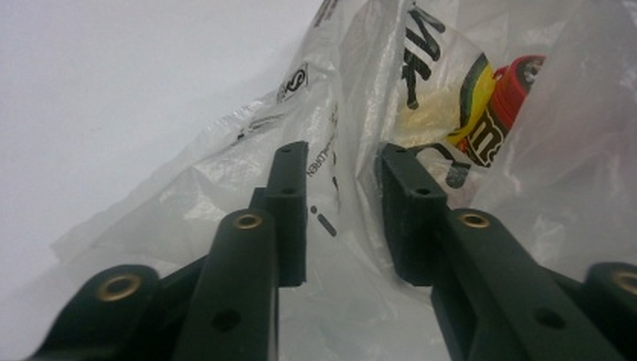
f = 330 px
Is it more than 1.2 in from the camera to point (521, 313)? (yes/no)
Yes.

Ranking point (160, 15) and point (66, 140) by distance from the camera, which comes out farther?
Point (160, 15).

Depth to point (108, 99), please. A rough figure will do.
8 in.

